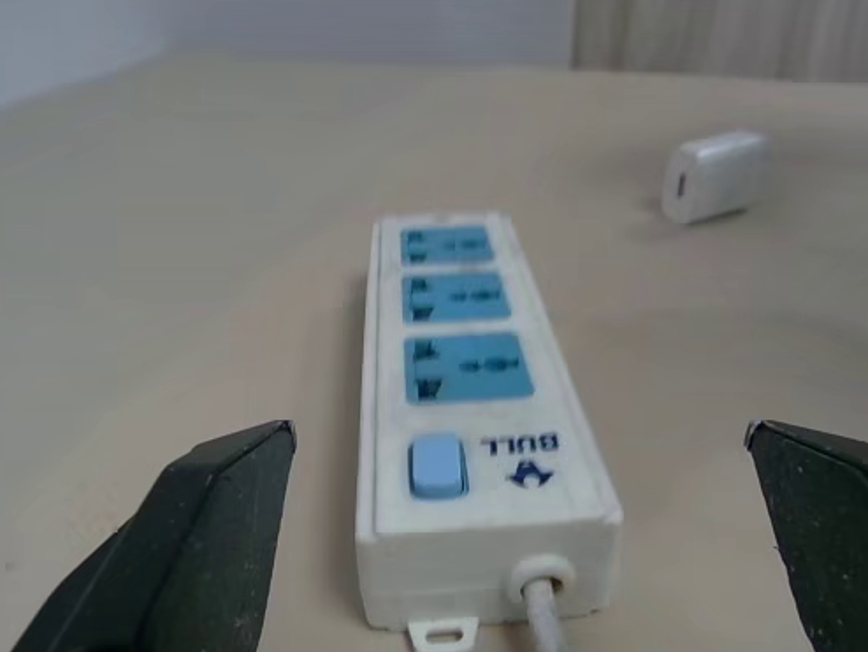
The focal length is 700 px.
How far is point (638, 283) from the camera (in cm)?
30.5
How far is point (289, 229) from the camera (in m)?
0.366
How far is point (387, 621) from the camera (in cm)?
15.7
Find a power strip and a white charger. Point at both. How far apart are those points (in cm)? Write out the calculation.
Power strip: at (487, 498), depth ≈ 14.5 cm
White charger: at (714, 173), depth ≈ 34.4 cm
Offset in the image plane ≈ 18.0 cm
Depth offset = 34.4 - 14.5 = 19.9 cm
Straight-line distance = sqrt(offset in the image plane^2 + depth offset^2) = sqrt(18.0^2 + 19.9^2) = 26.8 cm
